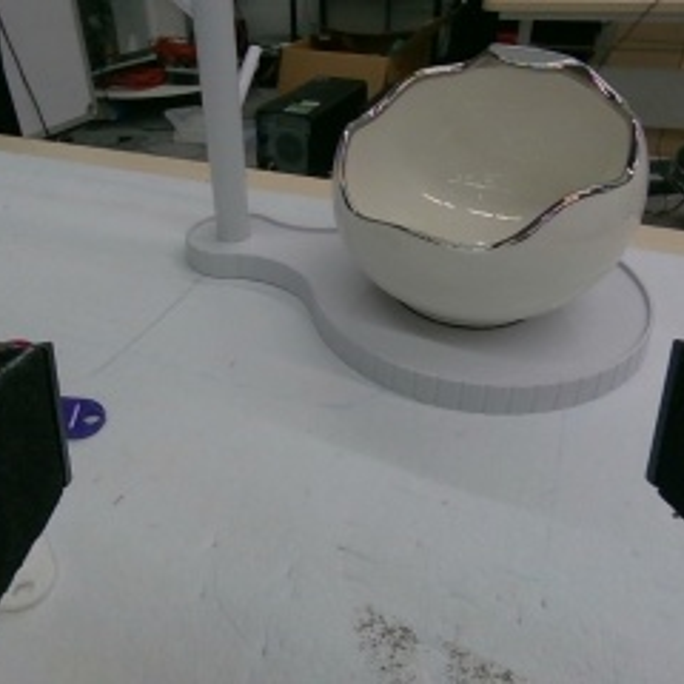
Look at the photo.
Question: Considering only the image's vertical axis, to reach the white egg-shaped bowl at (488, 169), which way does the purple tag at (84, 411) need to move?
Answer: up

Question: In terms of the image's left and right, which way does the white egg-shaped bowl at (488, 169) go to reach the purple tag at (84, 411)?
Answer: left

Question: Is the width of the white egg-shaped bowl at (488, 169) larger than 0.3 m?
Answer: no

